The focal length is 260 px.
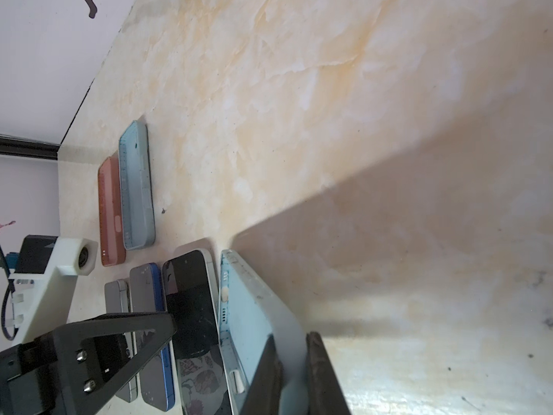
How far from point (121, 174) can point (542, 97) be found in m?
0.426

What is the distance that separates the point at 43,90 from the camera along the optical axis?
0.559 metres

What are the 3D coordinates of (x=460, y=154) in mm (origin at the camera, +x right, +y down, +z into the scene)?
(84, -23, 111)

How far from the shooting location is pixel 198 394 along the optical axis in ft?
0.784

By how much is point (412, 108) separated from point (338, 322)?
0.120m

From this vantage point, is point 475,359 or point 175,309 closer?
point 475,359

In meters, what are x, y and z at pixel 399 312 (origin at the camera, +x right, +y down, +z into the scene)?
(0.064, 0.050, 0.130)

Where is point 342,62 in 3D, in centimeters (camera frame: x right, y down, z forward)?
(4.0, -8.3, 15.1)

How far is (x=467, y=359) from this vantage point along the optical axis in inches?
4.34

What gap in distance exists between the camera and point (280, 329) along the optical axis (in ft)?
0.288

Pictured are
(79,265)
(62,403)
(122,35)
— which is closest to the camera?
(62,403)

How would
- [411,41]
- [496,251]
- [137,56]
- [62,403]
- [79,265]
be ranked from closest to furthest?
[496,251] → [411,41] → [62,403] → [79,265] → [137,56]

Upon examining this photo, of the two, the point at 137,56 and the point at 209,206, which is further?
the point at 137,56

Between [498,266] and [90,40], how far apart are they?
631 mm

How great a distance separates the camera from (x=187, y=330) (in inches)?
9.88

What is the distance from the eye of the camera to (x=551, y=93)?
91 mm

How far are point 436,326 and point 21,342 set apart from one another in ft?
0.992

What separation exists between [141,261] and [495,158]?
0.370m

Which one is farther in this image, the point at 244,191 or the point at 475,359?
the point at 244,191

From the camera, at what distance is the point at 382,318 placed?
13.6 centimetres

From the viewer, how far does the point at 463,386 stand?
11.1 cm

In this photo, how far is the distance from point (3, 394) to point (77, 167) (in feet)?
1.599

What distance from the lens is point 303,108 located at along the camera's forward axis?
17.1 centimetres
